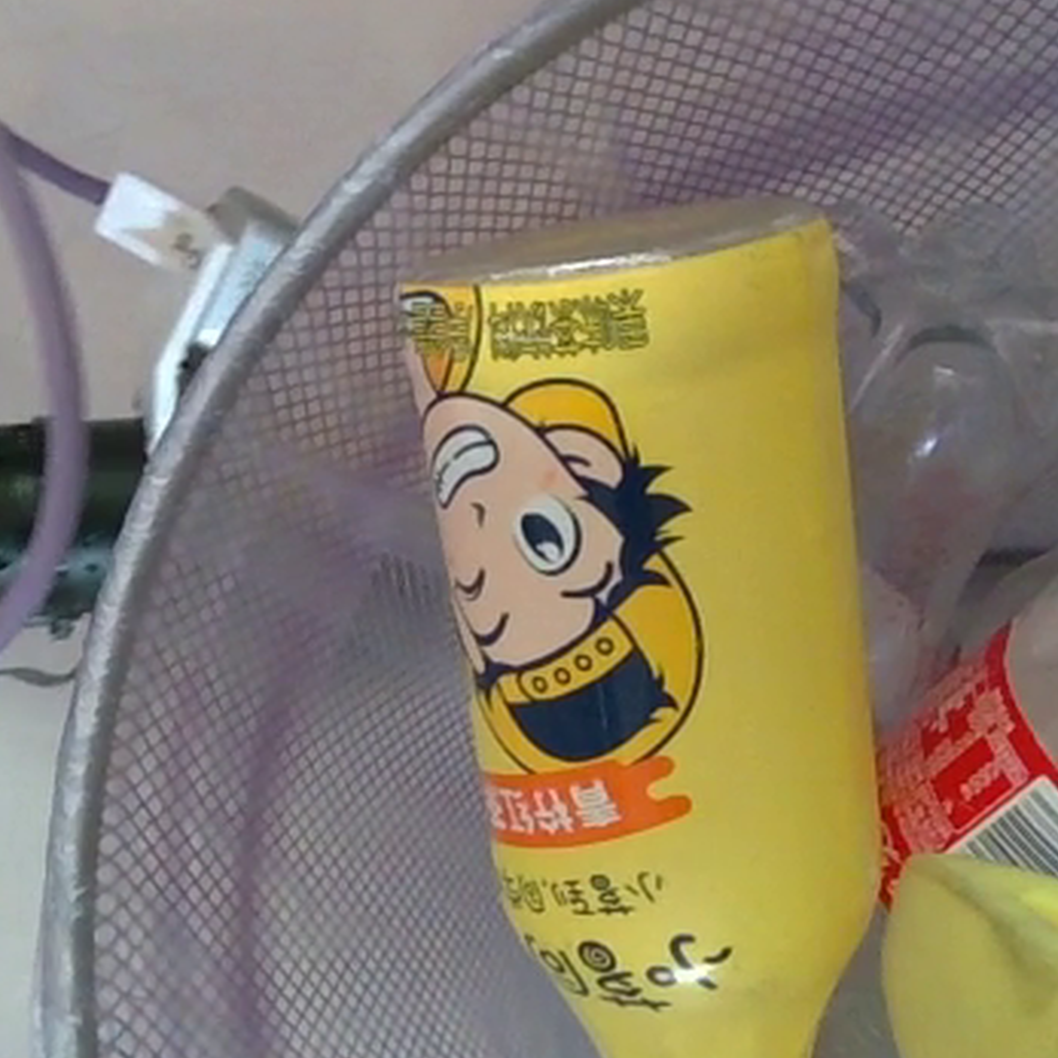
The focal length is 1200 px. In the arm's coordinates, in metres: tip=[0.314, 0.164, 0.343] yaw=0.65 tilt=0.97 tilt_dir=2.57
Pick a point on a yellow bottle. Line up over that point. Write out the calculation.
Yellow bottle: at (629, 675)
Where the gripper would land: (717, 966)
Offset right in the picture ~ -0.002 m
Offset up in the picture ~ 0.038 m
Picture right, in the arm's axes = (cos(yaw), sin(yaw)) = (cos(0.65), sin(0.65)) = (0.796, 0.605)
Picture up, in the arm's axes = (-sin(yaw), cos(yaw)) = (-0.605, 0.796)
Move = offset right * picture right + offset up * picture up = -0.002 * (0.796, 0.605) + 0.038 * (-0.605, 0.796) = (-0.025, 0.029) m
Target = tip + move = (0.314, 0.164) + (-0.025, 0.029) = (0.289, 0.193) m
Length of the move = sqrt((-0.025)**2 + 0.029**2) = 0.038 m
Lined up already (within 0.02 m)? 0.038 >= 0.02, so no
